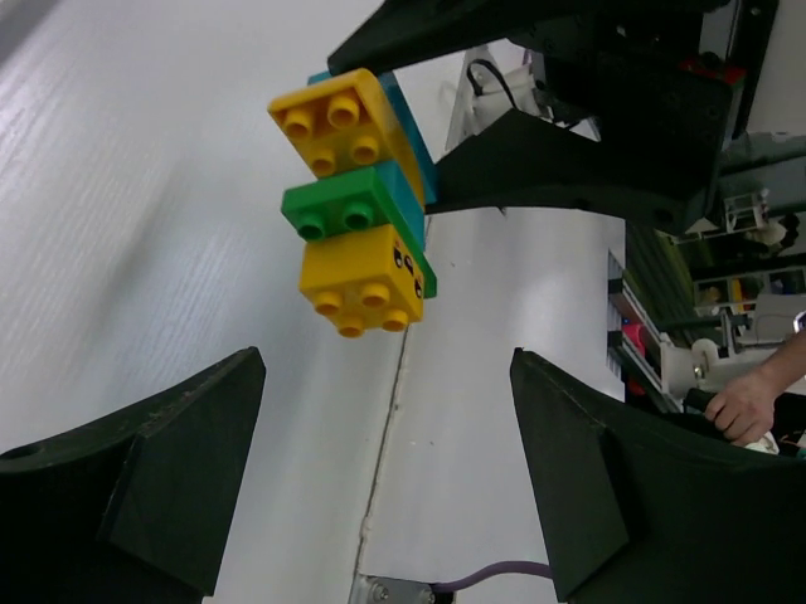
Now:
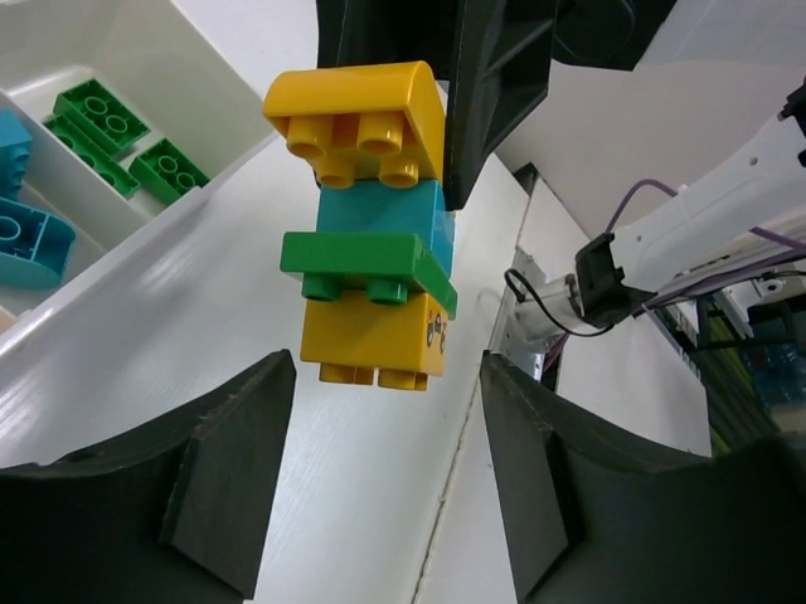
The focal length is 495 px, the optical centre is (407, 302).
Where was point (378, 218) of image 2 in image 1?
moved
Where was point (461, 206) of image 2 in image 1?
moved
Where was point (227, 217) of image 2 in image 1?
out of view
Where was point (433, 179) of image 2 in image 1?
moved
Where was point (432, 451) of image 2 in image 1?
hidden
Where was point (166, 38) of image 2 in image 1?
out of view
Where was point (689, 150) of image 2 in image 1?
out of view
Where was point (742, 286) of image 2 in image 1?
hidden
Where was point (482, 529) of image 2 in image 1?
[449, 323]
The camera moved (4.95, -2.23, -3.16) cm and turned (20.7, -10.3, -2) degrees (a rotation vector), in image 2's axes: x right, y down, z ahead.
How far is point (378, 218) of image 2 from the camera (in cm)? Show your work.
In image 1: it moved, so can't triangulate
Depth ≈ 12.2 cm
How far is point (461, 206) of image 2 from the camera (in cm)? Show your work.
In image 1: it moved, so can't triangulate
Depth ≈ 13.4 cm
